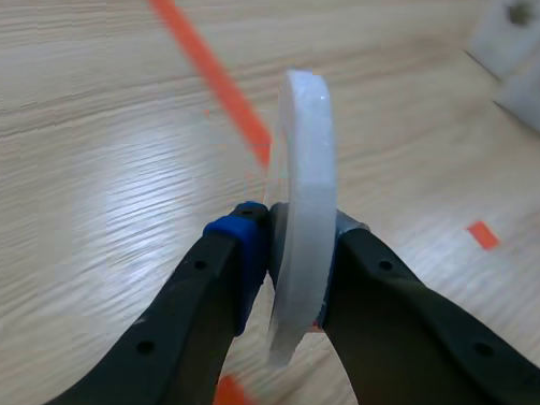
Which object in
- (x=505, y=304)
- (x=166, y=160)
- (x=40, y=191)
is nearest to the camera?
(x=40, y=191)

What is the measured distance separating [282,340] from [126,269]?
106 mm

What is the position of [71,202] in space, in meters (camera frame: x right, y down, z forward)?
(-0.103, 0.000, 0.213)

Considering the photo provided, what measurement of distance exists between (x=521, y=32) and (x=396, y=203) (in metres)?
0.259

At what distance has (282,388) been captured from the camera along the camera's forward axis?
199 mm

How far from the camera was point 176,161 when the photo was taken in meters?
0.250

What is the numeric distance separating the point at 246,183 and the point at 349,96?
5.44 inches

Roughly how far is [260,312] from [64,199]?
11.7cm

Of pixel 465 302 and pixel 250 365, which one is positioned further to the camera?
pixel 465 302

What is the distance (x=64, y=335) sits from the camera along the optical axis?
0.179 m

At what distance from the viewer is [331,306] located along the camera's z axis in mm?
139

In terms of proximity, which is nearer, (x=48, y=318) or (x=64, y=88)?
(x=48, y=318)

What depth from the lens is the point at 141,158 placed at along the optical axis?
0.797ft

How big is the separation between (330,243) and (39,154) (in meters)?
0.183

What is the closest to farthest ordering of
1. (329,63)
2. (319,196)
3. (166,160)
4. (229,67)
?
(319,196), (166,160), (229,67), (329,63)

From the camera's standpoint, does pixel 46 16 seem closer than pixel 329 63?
Yes

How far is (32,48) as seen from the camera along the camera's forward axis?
0.260 meters

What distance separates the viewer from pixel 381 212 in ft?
0.935

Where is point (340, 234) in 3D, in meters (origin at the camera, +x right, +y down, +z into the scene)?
(0.022, 0.010, 0.136)

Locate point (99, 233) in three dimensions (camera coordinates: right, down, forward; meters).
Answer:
(-0.087, 0.016, 0.209)

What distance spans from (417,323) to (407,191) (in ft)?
0.734

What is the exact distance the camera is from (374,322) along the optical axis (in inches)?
4.41

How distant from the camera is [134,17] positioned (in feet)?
1.018
